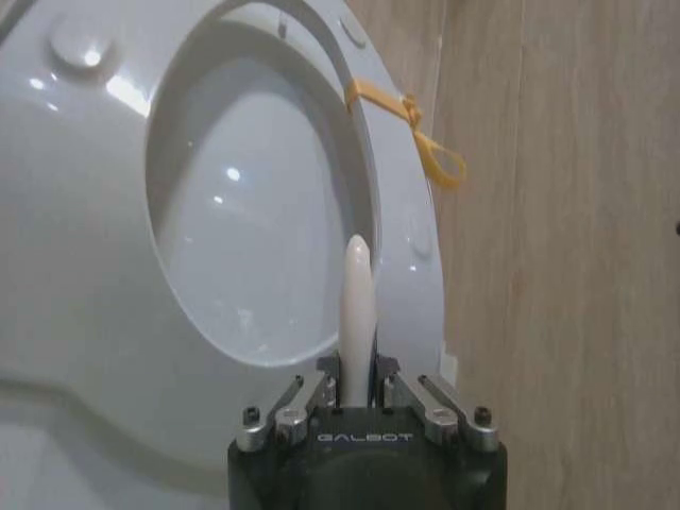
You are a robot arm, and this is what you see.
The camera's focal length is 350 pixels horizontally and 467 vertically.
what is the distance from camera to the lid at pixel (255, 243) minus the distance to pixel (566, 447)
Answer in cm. around -12.4 centimetres
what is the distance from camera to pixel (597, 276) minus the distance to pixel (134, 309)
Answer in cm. around 26.7 centimetres
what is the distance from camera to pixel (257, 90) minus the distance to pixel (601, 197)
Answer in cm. around -11.8 centimetres
